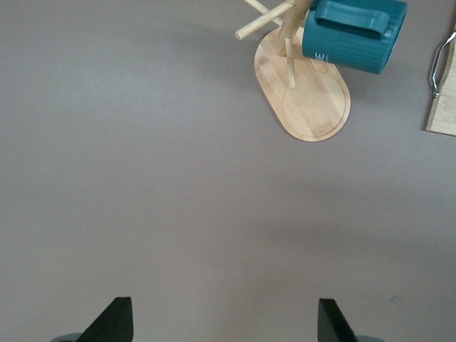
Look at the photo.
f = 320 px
Where do I need to move, side to side and up and down, to be pointing at the cup at column 351, row 33?
Answer:
124 mm to the right; 223 mm up
